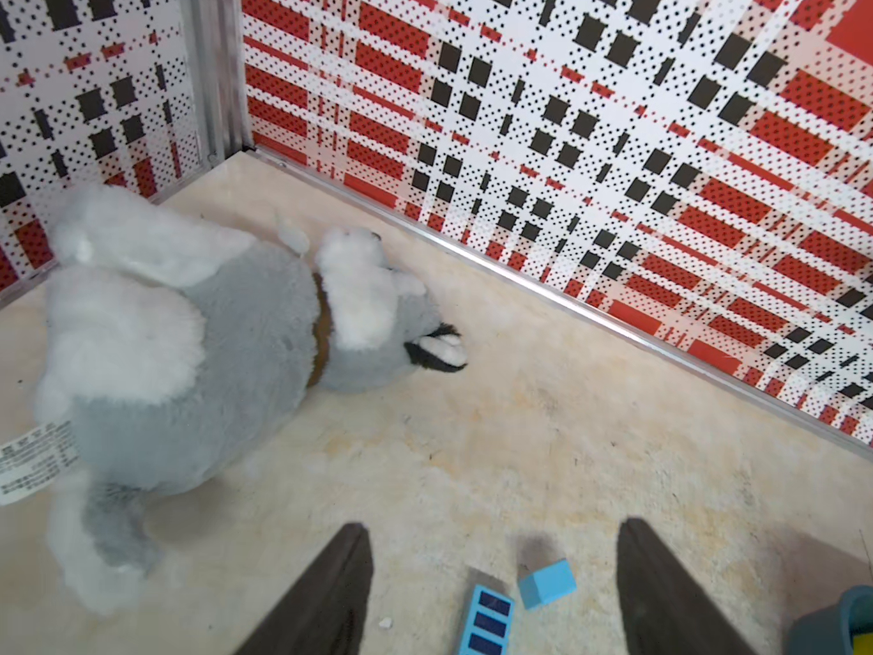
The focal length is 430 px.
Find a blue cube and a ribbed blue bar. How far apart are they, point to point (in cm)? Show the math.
Blue cube: at (546, 583), depth ~ 28.2 cm
Ribbed blue bar: at (482, 638), depth ~ 26.3 cm
Offset across the image ~ 4.6 cm
Depth offset = 28.2 - 26.3 = 1.9 cm
Straight-line distance = sqrt(offset across the image**2 + depth offset**2) = sqrt(4.6**2 + 1.9**2) = 5.0 cm
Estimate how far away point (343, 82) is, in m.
0.44
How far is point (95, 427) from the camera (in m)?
0.19
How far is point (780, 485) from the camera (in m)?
0.45
